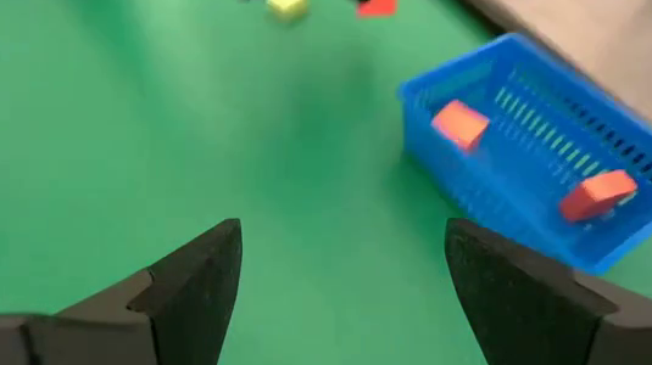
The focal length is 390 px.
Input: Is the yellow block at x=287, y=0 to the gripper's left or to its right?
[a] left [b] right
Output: a
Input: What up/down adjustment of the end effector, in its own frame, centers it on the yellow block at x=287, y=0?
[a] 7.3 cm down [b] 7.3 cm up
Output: b
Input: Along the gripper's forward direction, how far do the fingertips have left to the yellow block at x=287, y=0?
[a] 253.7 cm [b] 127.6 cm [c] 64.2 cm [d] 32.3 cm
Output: d
